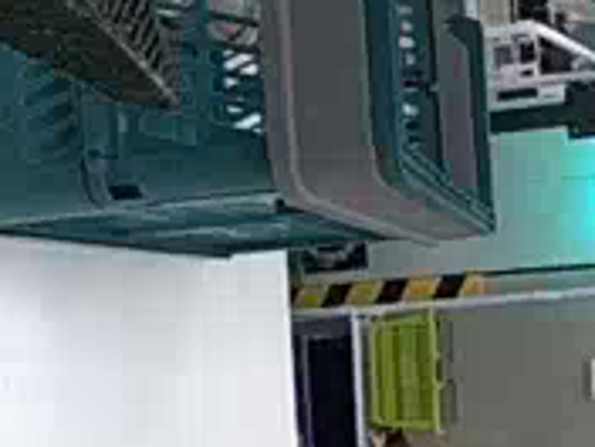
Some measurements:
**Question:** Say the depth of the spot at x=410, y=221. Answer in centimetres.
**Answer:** The spot at x=410, y=221 sits 44.5 cm from the camera.

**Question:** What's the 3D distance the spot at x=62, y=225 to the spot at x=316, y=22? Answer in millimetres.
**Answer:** In the real scene, the spot at x=62, y=225 and the spot at x=316, y=22 are separated by 208 mm, point to point.

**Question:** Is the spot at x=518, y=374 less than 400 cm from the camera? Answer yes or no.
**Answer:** yes

